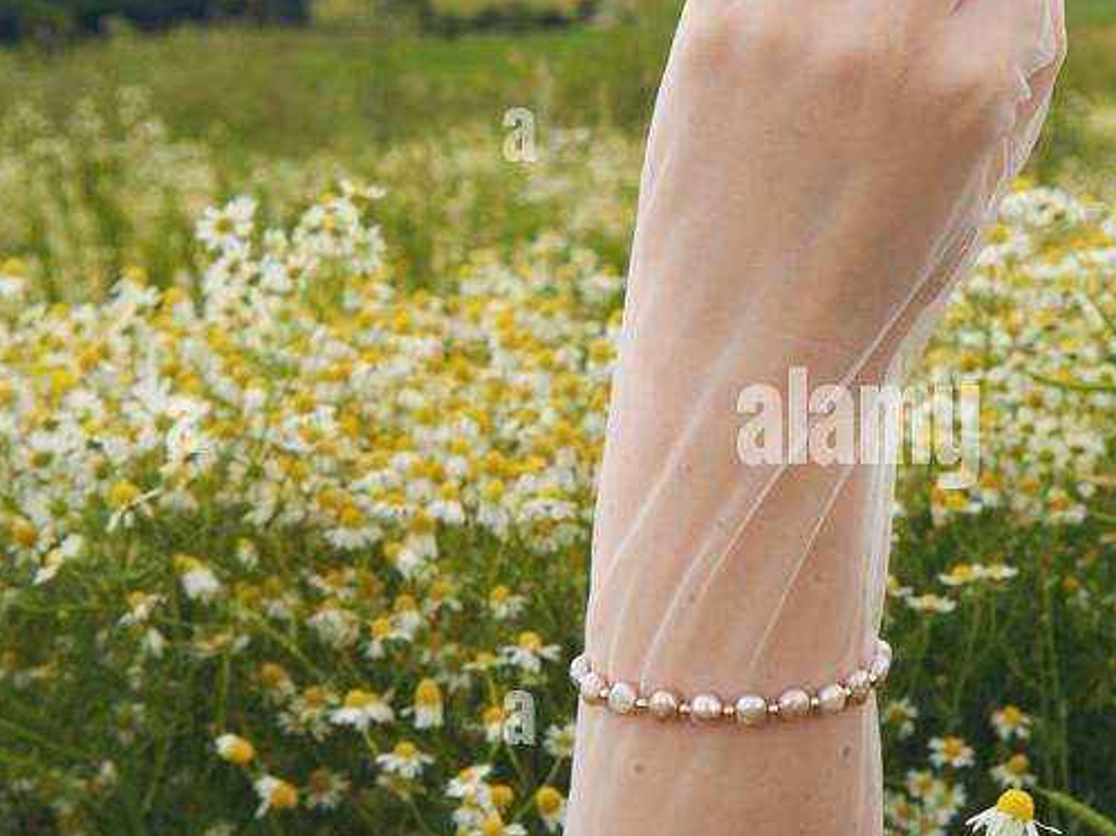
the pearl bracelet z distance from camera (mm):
524
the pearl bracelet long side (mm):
53
